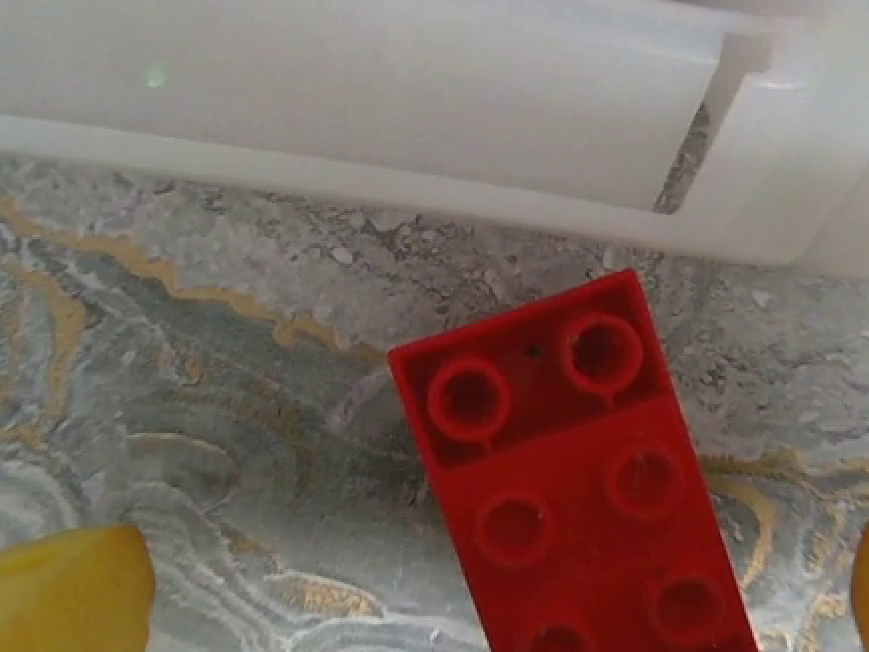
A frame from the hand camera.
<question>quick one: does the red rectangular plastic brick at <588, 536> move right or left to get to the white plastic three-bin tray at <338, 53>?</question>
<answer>Left</answer>
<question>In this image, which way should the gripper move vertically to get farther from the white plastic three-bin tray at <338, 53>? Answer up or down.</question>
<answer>Down</answer>
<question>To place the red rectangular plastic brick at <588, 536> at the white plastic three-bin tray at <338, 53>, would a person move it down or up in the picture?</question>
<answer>Up</answer>
